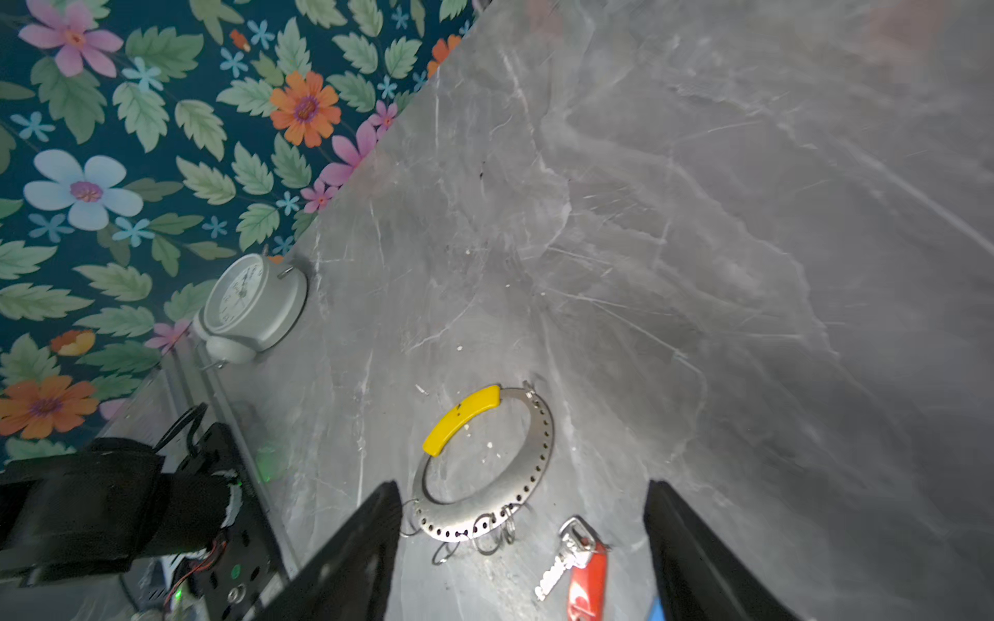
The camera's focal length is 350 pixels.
In which direction and by how much should the end effector translate sideways to align with the white alarm clock?
A: 31.2 centimeters to the right
B: 31.2 centimeters to the left
-> B
In which direction and by how much should the end effector translate sideways to align with the red tag?
A: 4.5 centimeters to the right
B: 4.5 centimeters to the left
-> A
Is it an upward or downward move in the gripper's image to point at the red tag?
A: up
B: down
-> B
what is distance of the white alarm clock to the camera
A: 40.9 centimeters
B: 19.3 centimeters
-> A
How far must the end effector move forward until its tips are level with the red tag?
A: 3.7 centimeters
B: 18.0 centimeters
C: 10.6 centimeters
D: 6.2 centimeters
-> D
